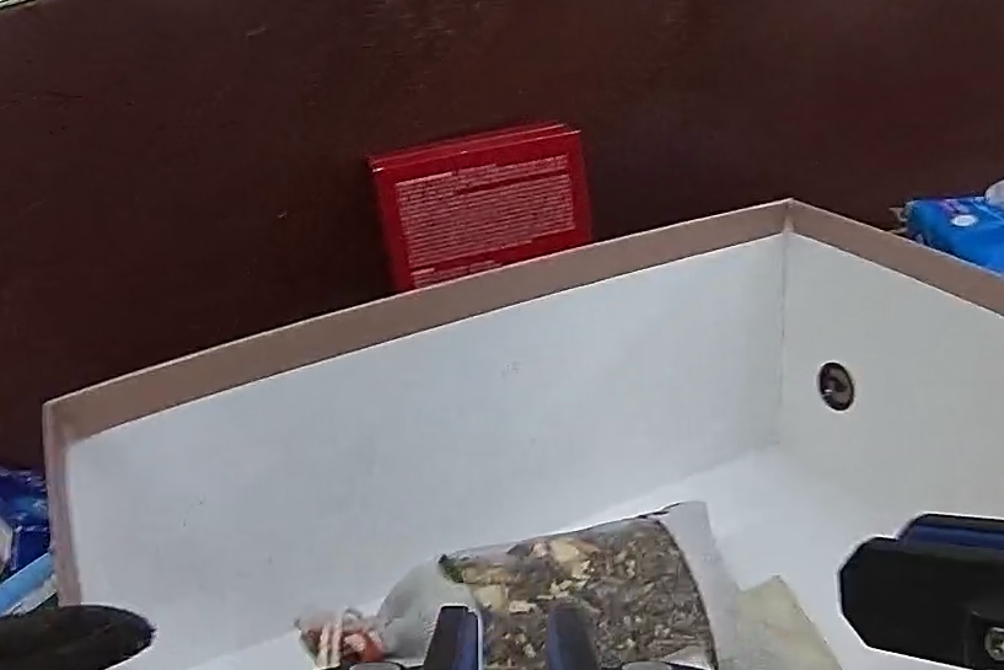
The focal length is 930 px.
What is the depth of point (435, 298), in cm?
28.5
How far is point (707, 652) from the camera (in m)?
0.230
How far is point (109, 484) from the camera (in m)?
0.254
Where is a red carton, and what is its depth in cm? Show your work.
Pixel: (484, 210)
Edges: (381, 225), (588, 183)
Apparent size = sqrt((588 - 381)^2 + (225 - 183)^2) = 211 px
Physical size: about 9.5 cm
Depth = focal length * physical size / apparent size = 930 * 9.5 / 211 = 41.9 cm
